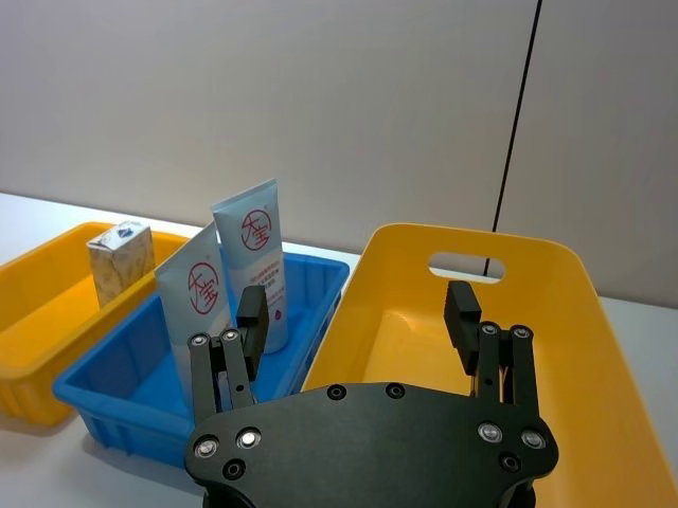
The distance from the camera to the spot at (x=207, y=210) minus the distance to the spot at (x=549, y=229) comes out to 16.8 centimeters.
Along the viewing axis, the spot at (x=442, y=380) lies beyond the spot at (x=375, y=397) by 29.0 centimeters.
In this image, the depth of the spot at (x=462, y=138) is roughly 48.7 centimeters.
